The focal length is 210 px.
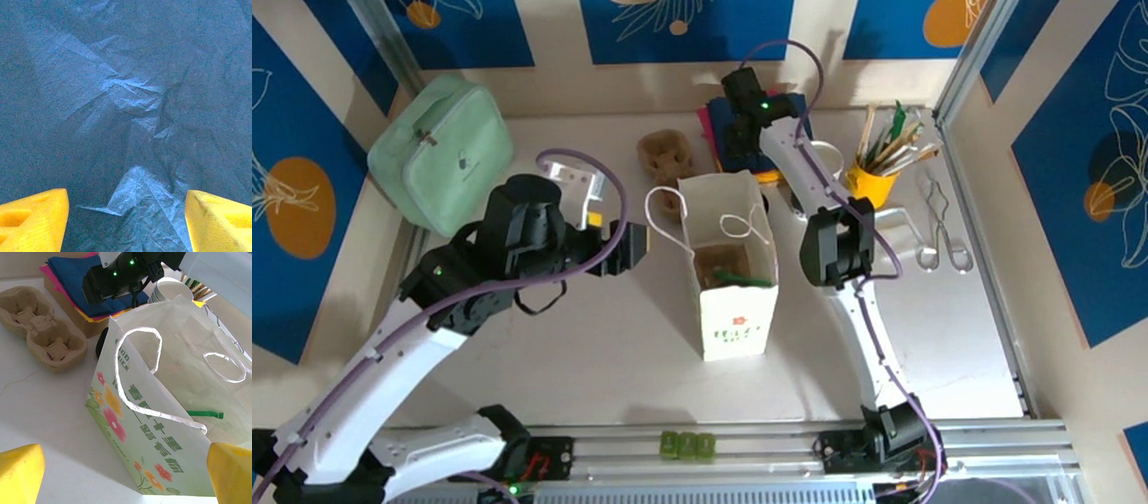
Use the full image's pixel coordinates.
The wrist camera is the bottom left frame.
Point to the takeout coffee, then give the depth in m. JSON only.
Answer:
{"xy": [172, 288], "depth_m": 0.454}

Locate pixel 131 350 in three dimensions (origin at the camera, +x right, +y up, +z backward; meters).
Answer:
(0.005, 0.028, -0.207)

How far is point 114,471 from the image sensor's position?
38.9cm

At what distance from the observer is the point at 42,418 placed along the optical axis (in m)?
0.393

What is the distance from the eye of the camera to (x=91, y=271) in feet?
1.276

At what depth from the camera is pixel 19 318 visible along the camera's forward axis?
0.448m

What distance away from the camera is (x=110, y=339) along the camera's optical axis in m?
0.234

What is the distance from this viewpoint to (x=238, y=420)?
0.947 ft

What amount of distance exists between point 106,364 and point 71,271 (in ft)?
1.213

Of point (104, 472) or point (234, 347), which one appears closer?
point (234, 347)

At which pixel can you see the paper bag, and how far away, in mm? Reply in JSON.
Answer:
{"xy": [164, 425], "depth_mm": 214}

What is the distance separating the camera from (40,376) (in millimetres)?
432

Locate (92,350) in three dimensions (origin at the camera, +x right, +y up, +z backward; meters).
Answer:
(-0.082, 0.069, -0.504)

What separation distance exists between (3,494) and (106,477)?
1.137ft

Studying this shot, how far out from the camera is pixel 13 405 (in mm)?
387

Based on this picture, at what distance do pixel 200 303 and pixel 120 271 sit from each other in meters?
0.287

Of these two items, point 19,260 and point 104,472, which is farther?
point 19,260

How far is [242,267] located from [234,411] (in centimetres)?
18.5

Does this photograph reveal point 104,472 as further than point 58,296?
No
